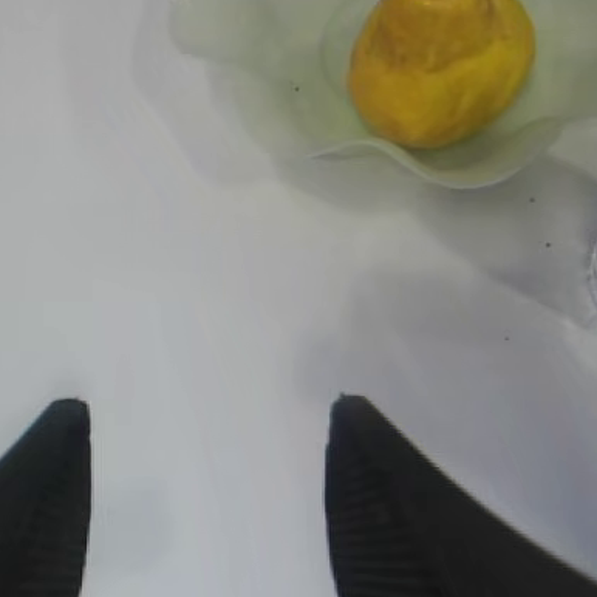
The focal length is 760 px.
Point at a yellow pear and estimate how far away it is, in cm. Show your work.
Location: (444, 51)
Edge pixels: (371, 12), (509, 104)
Size in the image = sqrt((509 - 371)^2 + (104 - 12)^2) = 166 px
True size ≈ 6.7 cm
Depth = focal length * true size / size in the image = 760 * 6.7 / 166 = 30.7 cm
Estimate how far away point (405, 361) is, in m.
0.297
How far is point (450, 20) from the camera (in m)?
0.272
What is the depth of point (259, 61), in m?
0.356
